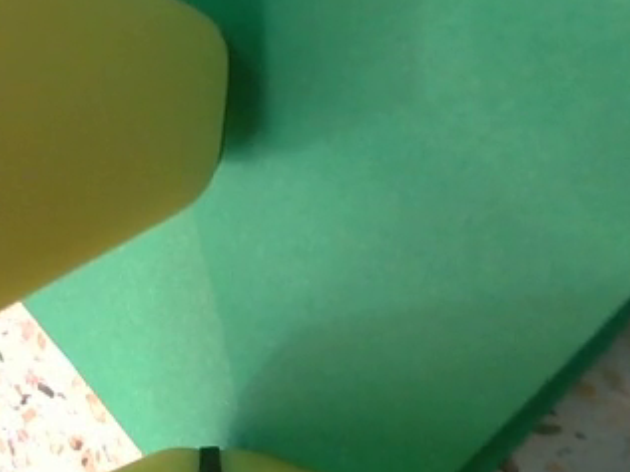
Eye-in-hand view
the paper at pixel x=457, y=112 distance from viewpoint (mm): 66
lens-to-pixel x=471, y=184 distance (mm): 67
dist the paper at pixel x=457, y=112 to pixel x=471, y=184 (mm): 6
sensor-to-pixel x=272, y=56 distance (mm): 76
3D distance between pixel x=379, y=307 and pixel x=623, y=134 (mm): 27
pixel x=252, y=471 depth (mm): 83
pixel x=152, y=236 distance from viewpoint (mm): 94
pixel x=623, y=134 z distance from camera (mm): 59
